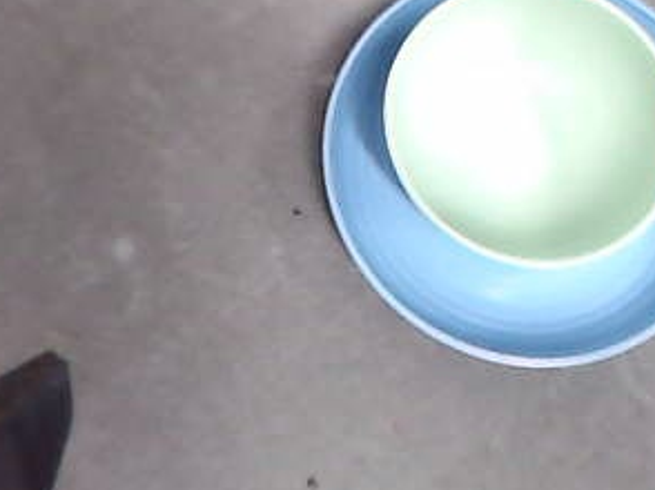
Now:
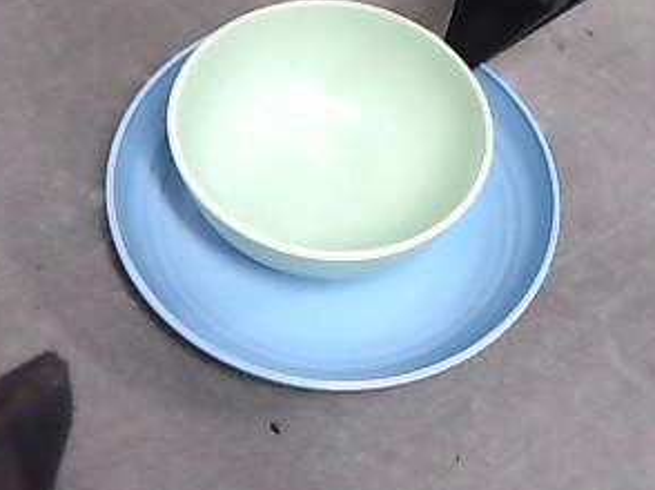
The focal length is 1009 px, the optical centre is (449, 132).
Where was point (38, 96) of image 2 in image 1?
[49, 133]
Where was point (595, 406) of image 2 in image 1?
[607, 432]
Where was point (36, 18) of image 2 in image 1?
[32, 31]
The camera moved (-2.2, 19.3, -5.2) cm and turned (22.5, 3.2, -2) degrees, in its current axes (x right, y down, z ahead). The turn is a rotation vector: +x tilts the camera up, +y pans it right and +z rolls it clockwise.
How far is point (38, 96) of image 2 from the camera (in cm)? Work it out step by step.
Same point in image 1: (49, 133)
Lens distortion: small
Corrected for the turn = (49, 133) rotated by (-22.5, -3.2, 2) degrees = (-61, 539)
Shift in y = 539 - 96 = 443 px
Pixels from centre = 539 - 132 = 407 px
Depth = (focal length · move down - pixels from centre · move ahead) / shift = (1009 · 19.3 - 407 · (-5.2)) / 443 = (19473.7 - (-2116.4)) / 443 = 21590.1 / 443 = 48.7 cm
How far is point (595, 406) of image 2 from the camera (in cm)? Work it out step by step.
Same point in image 1: (607, 432)
Lens distortion: small
Corrected for the turn = (607, 432) rotated by (-22.5, -3.2, 2) degrees = (558, 952)
Shift in y = 952 - 406 = 546 px
Pixels from centre = 952 - 132 = 820 px
Depth = (focal length · move down - pixels from centre · move ahead) / shift = (1009 · 19.3 - 820 · (-5.2)) / 546 = (19473.7 - (-4264)) / 546 = 23737.7 / 546 = 43.5 cm
